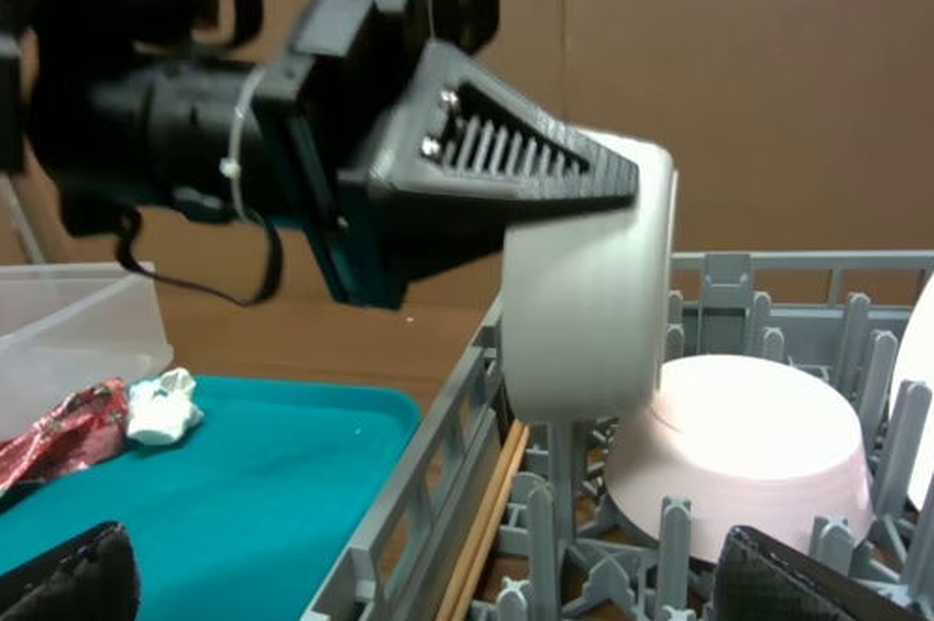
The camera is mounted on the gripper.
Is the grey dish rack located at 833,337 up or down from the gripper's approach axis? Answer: down
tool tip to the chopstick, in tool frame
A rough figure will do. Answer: right: 23 mm, down: 153 mm, forward: 153 mm
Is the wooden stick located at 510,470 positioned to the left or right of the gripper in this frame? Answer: right
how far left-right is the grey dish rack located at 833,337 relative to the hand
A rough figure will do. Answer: right: 282 mm
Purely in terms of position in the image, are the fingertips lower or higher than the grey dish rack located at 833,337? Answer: lower
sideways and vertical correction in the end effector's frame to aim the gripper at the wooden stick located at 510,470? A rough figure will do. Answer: right: 50 mm, down: 152 mm
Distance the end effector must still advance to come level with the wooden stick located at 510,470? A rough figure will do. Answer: 223 mm
